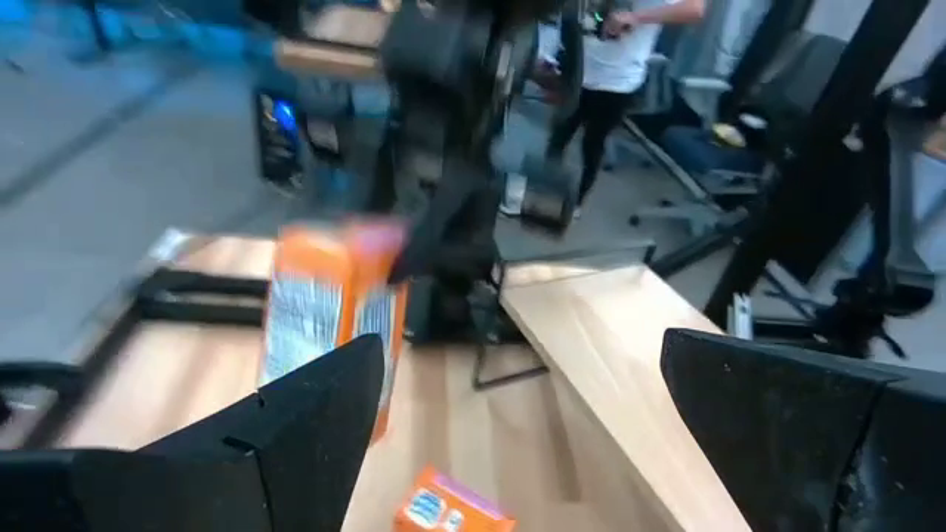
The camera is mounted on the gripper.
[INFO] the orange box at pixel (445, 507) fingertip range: 0.24 meters
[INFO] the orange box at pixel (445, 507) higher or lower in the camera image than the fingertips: lower
